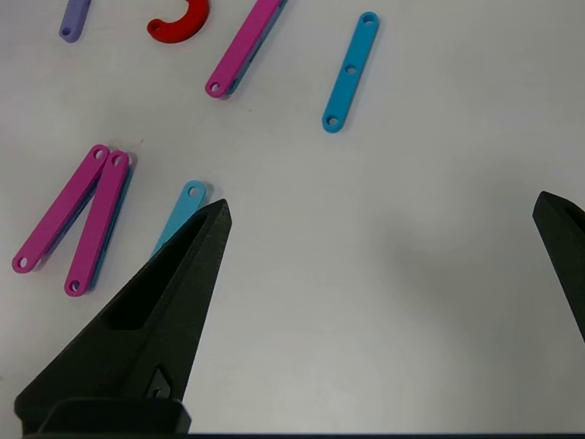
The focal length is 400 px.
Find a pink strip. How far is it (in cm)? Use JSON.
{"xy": [117, 165], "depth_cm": 34.5}
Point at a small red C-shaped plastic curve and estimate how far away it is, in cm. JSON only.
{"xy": [169, 32], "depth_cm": 37.8}
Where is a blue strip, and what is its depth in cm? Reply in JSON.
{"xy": [339, 102], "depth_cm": 33.6}
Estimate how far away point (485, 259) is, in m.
0.298
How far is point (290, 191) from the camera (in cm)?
33.2
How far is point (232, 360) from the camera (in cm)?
30.5
